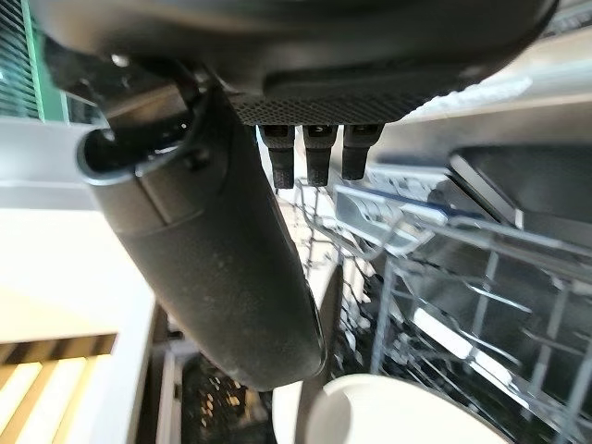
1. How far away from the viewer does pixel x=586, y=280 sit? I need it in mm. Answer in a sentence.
The estimated depth of pixel x=586, y=280 from the camera is 152mm.
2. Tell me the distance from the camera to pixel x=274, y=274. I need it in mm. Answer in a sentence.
The camera's distance to pixel x=274, y=274 comes out to 68mm.
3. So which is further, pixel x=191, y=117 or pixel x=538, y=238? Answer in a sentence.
Of pixel x=191, y=117 and pixel x=538, y=238, the more remote from the camera is pixel x=538, y=238.
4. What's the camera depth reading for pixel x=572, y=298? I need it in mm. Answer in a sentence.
From the viewpoint of this photo, pixel x=572, y=298 is 170mm away.
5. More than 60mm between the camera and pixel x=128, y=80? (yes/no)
no
